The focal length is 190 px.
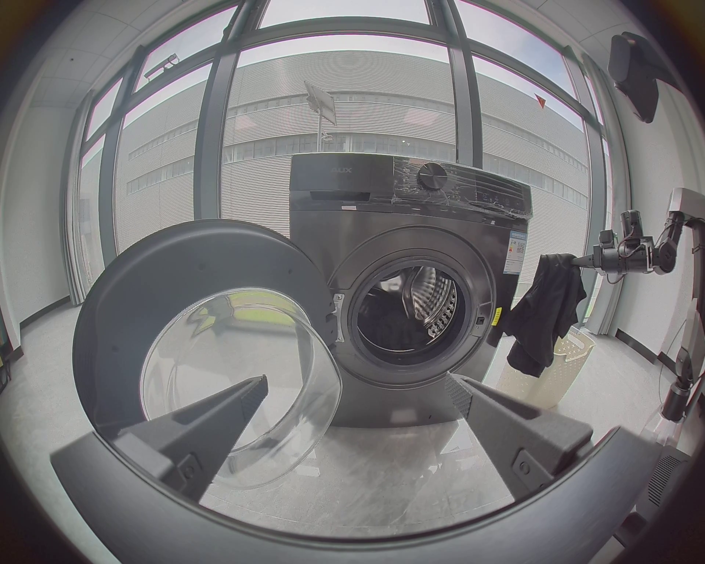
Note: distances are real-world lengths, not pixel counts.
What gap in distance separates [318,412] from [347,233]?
1.152 ft

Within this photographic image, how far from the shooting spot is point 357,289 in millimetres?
439

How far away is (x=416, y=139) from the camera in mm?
866

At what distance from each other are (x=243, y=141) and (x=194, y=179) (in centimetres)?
36.5

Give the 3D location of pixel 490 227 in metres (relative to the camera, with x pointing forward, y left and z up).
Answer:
(0.376, -0.323, 0.127)

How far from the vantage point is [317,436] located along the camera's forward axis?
0.27 meters

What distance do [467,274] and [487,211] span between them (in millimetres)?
157

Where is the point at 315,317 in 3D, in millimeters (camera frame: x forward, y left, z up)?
(356, 70, -68)

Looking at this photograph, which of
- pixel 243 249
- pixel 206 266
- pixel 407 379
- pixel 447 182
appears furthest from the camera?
pixel 407 379

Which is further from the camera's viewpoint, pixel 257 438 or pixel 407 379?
pixel 407 379

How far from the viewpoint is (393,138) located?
870 millimetres

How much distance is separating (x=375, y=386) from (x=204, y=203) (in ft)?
4.08

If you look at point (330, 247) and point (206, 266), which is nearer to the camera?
point (206, 266)

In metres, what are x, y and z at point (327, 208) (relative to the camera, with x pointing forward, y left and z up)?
(0.378, 0.052, 0.151)

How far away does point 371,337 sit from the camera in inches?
23.10

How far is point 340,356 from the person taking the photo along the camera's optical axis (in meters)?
0.50

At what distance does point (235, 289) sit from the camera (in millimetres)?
217

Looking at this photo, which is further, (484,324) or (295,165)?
(484,324)

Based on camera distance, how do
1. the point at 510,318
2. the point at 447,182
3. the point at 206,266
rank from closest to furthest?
the point at 206,266
the point at 447,182
the point at 510,318

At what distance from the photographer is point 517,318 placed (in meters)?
0.40

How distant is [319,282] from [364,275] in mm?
121

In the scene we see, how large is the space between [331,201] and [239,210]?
3.050ft

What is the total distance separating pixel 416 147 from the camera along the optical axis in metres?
0.88
